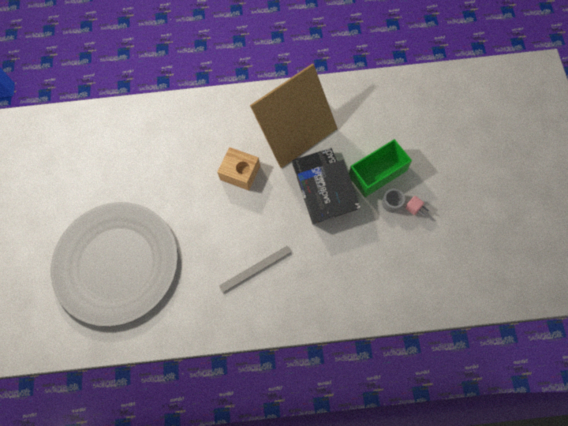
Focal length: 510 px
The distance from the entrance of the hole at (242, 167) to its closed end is 20 mm.
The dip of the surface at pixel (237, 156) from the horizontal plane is 0°.
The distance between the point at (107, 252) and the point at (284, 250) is 353 mm.
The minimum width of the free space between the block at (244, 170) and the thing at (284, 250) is 143 mm.
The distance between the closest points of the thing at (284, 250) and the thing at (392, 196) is 209 mm.
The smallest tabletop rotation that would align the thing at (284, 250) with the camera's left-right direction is 31°.
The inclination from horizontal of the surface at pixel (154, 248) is 17°.
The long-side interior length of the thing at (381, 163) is 103 mm.
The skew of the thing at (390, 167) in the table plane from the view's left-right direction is 33°.
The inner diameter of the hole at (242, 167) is 29 mm.
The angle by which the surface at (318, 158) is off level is 0°.
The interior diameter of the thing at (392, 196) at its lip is 34 mm.
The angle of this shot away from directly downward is 20°.
